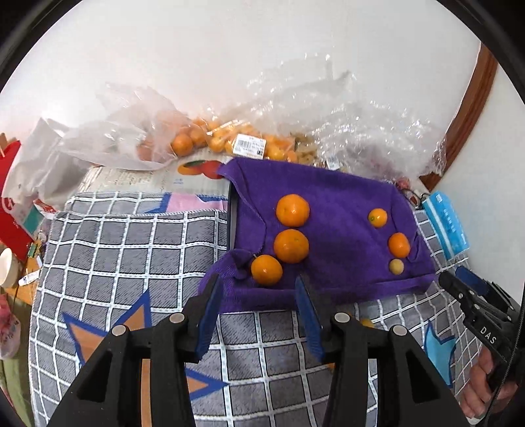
1. What would you say the width of the big orange-yellow fruit seen at [266, 270] is? Report lengths in centimetres.
3.3 centimeters
2. Is the large orange seen at [290, 243] small enough across to fit a 2 centimeters opening?
nope
